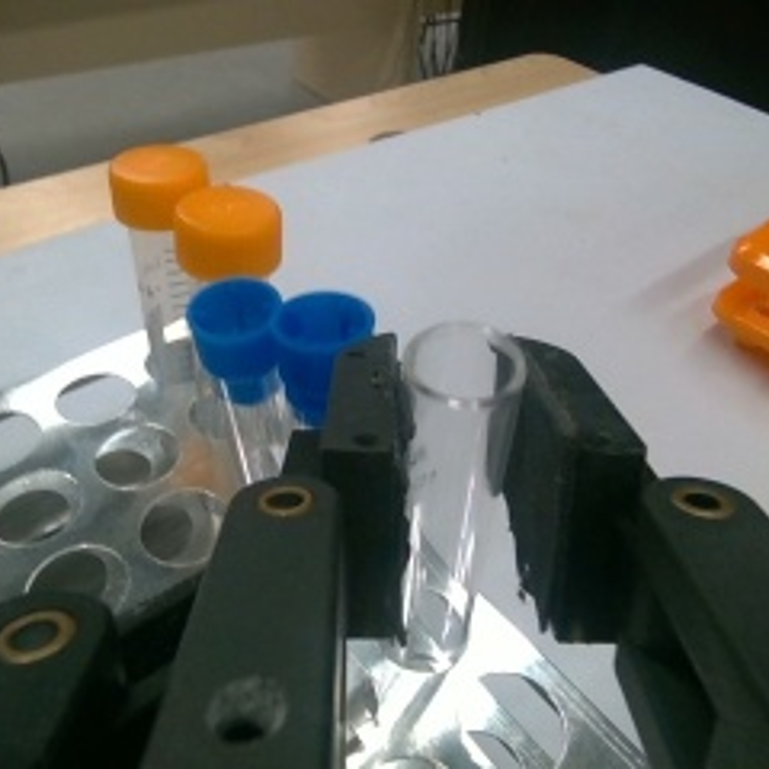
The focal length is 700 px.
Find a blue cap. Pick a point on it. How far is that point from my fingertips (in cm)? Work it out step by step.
Where the fingertips would meet: pixel (439, 397), depth ≈ 11.2 cm
Blue cap: pixel (325, 322), depth ≈ 9.3 cm
Forward = object depth - fingertip depth = 9.3 - 11.2 = -1.9 cm
Right of the fingertips ≈ -1.7 cm
Down from the fingertips ≈ -1.0 cm
Total distance = √(forward² + right² + down²) = √((-1.9)² + (-1.7)² + (-1.0)²) = 2.7 cm
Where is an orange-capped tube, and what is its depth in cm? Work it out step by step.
Pixel: (229, 216)
Opposite edges: (174, 233), (280, 233)
Size in the image = 280 - 174 = 106 px
Real size ≈ 2.0 cm
Depth = focal length · real size / size in the image = 700 · 2.0 / 106 = 13.2 cm
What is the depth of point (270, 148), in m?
0.478
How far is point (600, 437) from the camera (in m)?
0.080
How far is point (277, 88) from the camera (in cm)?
220.0
